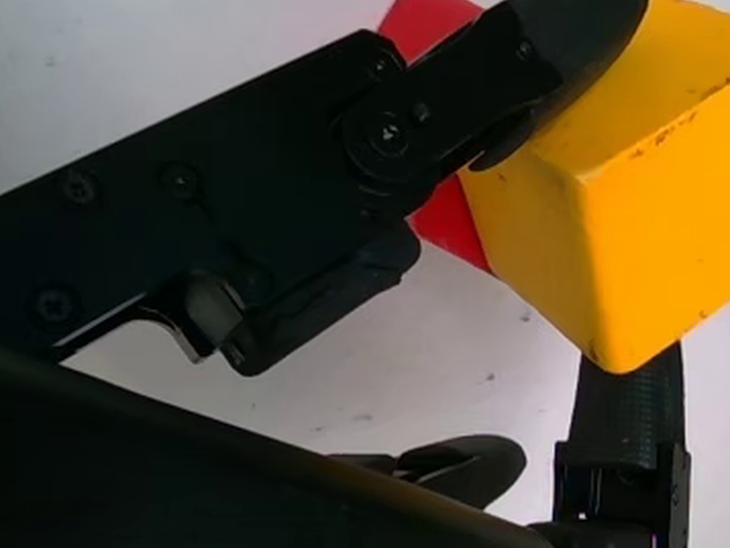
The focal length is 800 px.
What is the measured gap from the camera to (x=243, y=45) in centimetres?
18.9

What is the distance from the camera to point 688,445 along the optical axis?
14.65 inches

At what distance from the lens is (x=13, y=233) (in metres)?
0.076

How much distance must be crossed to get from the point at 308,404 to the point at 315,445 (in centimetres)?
1.7

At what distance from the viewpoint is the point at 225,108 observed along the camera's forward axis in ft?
0.281

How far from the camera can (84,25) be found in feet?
0.576

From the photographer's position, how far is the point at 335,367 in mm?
246

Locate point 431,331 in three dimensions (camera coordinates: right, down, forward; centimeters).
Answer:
(2.1, 1.8, 25.4)

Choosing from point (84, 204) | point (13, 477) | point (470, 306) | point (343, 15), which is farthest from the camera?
point (470, 306)

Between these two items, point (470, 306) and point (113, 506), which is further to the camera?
point (470, 306)

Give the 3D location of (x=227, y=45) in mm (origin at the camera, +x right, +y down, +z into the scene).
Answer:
(-30, -50, 188)

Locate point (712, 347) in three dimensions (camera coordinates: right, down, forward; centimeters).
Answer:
(15.3, 3.2, 33.4)

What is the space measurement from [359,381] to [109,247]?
179 millimetres

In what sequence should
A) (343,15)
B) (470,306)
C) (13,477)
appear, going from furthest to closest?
(470,306) → (343,15) → (13,477)

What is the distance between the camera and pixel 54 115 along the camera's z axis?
0.182 metres

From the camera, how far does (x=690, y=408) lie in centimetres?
35.1

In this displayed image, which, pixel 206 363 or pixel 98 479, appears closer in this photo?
pixel 98 479

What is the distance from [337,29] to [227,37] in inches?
1.01

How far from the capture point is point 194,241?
0.083 metres

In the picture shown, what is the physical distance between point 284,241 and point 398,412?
18.9cm

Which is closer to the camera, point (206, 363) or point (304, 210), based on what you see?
point (304, 210)
